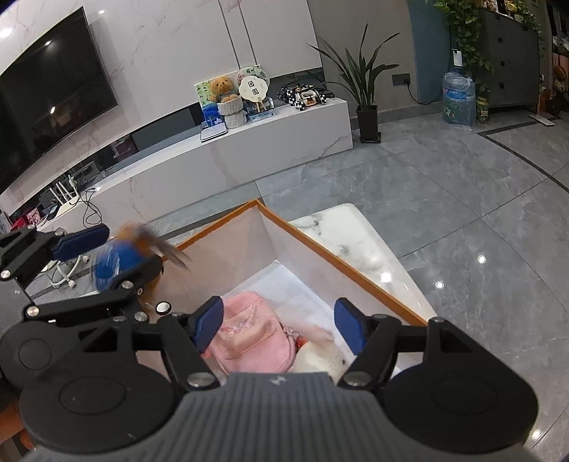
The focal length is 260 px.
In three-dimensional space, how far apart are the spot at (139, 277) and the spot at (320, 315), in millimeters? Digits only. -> 229
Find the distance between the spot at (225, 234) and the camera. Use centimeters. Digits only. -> 33.4
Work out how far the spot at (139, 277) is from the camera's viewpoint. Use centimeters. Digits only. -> 15.8
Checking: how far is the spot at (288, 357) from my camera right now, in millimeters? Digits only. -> 257
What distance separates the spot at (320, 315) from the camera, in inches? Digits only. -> 12.7
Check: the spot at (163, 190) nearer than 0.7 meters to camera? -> nope
